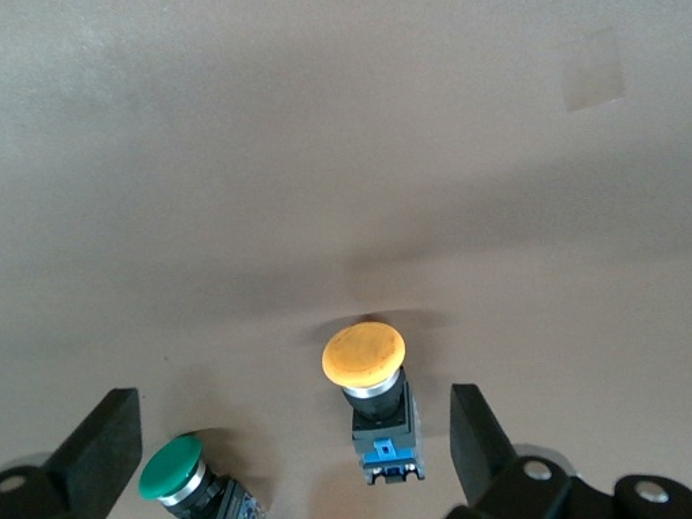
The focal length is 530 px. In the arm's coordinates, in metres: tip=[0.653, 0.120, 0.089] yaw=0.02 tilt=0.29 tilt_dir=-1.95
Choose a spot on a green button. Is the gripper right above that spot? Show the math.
Green button: pixel (185, 478)
Where the gripper would land: (333, 257)
Error right in the picture ≈ -0.078 m
Error up in the picture ≈ -0.121 m
Picture right, in the arm's axes = (cos(yaw), sin(yaw)) = (cos(0.02), sin(0.02)) = (1.000, 0.020)
Picture up, in the arm's axes = (-sin(yaw), cos(yaw)) = (-0.020, 1.000)
Move = error right * picture right + error up * picture up = -0.078 * (1.000, 0.020) + (-0.121) * (-0.020, 1.000) = (-0.076, -0.123) m
Goal = tip + move = (0.653, 0.120) + (-0.076, -0.123) = (0.577, -0.003) m
Distance to move = sqrt((-0.076)^2 + (-0.123)^2) = 0.145 m
Lined up (within 0.02 m)? 0.145 >= 0.02, so no
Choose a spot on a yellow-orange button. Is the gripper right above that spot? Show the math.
Yellow-orange button: pixel (370, 390)
Where the gripper would land: (333, 257)
Error right in the picture ≈ 0.020 m
Error up in the picture ≈ -0.047 m
Picture right, in the arm's axes = (cos(yaw), sin(yaw)) = (cos(0.02), sin(0.02)) = (1.000, 0.020)
Picture up, in the arm's axes = (-sin(yaw), cos(yaw)) = (-0.020, 1.000)
Move = error right * picture right + error up * picture up = 0.020 * (1.000, 0.020) + (-0.047) * (-0.020, 1.000) = (0.021, -0.047) m
Goal = tip + move = (0.653, 0.120) + (0.021, -0.047) = (0.674, 0.073) m
Distance to move = sqrt(0.021^2 + (-0.047)^2) = 0.051 m
Lined up (within 0.02 m)? 0.051 >= 0.02, so no
